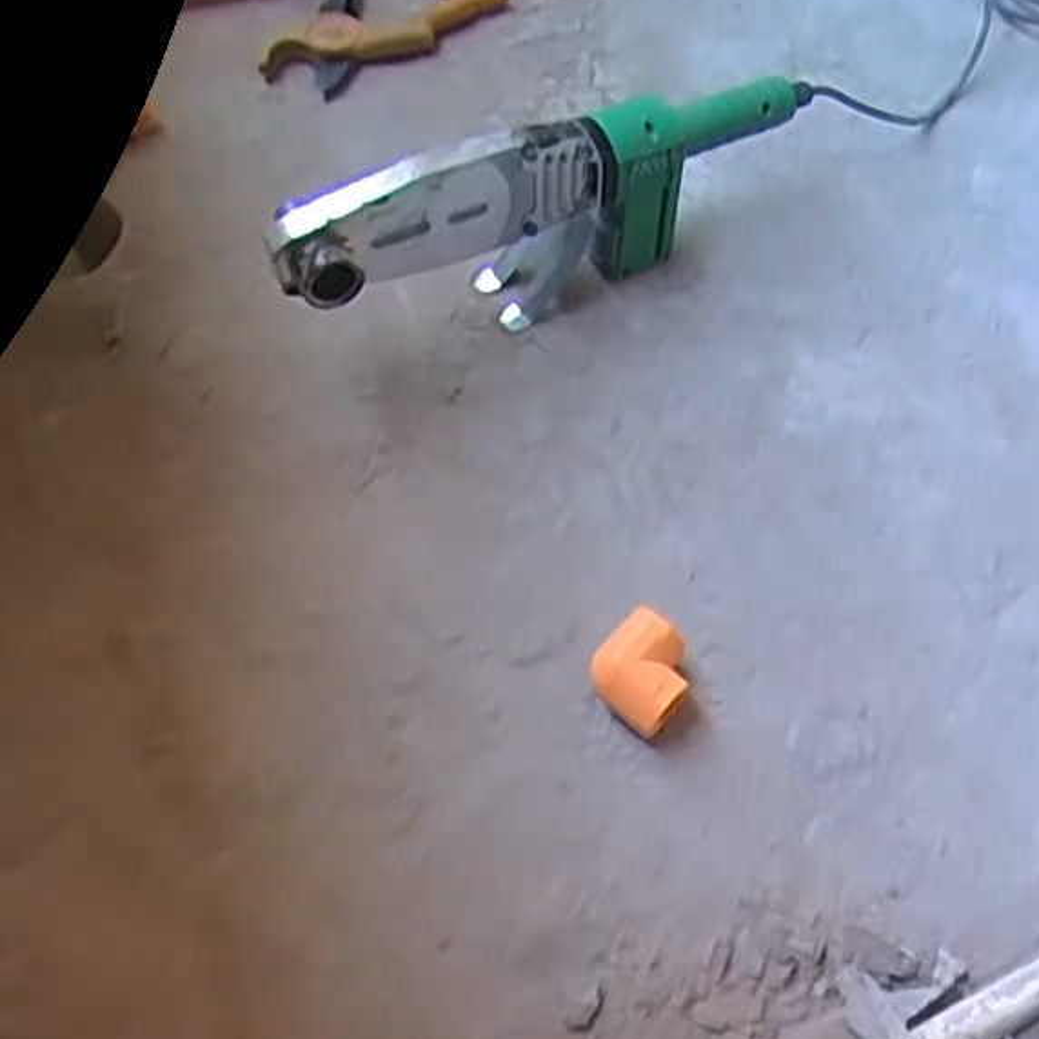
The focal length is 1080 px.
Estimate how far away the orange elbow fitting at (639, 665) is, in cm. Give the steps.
Edges: (680, 634), (609, 710)
Physical size: about 5.5 cm
Size in the image = sqrt((680 - 609)^2 + (710 - 634)^2) = 104 px
Depth = focal length * physical size / size in the image = 1080 * 5.5 / 104 = 57.1 cm
